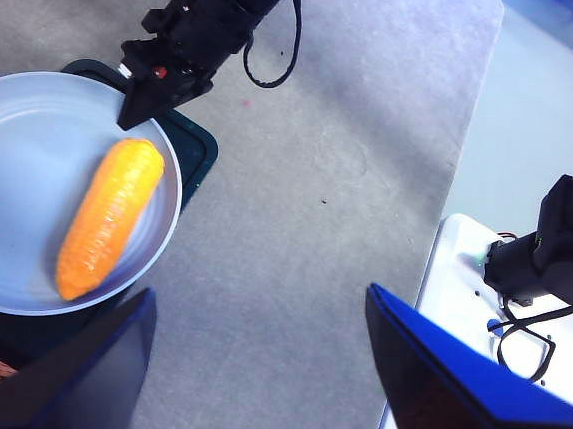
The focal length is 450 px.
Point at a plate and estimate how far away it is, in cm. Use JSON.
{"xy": [22, 139], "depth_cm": 39.4}
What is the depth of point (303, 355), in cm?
40.3
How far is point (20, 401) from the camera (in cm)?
7.2
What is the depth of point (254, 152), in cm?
47.3
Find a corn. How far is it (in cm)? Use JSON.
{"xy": [127, 178], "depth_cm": 36.6}
